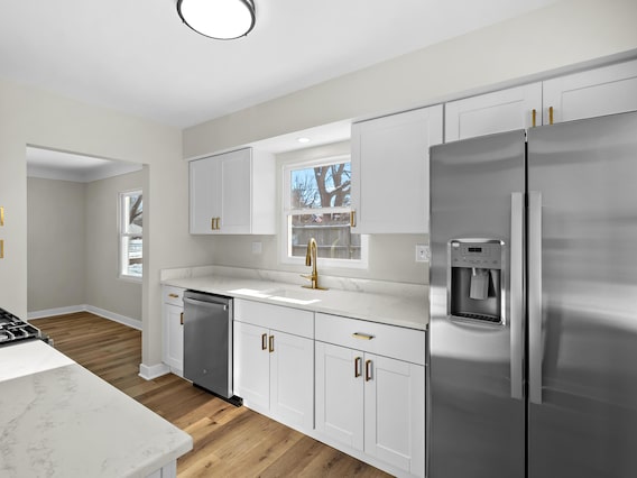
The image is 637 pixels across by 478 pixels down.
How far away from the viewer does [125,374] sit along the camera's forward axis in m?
3.27

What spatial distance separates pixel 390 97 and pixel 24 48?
2218mm

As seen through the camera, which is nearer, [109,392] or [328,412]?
[109,392]

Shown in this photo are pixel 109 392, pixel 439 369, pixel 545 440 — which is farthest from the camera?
pixel 439 369

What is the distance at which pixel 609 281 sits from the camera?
4.00 ft

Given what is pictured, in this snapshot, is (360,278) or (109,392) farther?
(360,278)

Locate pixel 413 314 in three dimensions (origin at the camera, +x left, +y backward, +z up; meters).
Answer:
(-0.54, -1.97, -0.43)

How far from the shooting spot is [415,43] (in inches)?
76.8

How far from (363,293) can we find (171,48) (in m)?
2.09

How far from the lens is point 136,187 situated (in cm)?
488

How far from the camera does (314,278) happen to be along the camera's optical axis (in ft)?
9.48

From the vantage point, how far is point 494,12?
1.71 m

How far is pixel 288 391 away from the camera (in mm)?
2339

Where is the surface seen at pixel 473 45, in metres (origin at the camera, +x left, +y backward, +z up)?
(-0.82, -1.84, 1.02)

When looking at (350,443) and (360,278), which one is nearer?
(350,443)

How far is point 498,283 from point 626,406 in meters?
0.55

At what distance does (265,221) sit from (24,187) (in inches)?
71.6

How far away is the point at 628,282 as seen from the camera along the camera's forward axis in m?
1.19

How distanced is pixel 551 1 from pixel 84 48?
2.49 metres

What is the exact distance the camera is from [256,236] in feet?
11.4

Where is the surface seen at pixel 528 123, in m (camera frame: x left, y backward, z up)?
(-1.04, -1.74, 0.57)

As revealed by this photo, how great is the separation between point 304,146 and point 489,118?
61.4 inches

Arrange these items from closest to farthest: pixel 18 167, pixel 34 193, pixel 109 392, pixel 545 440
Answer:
1. pixel 109 392
2. pixel 545 440
3. pixel 18 167
4. pixel 34 193
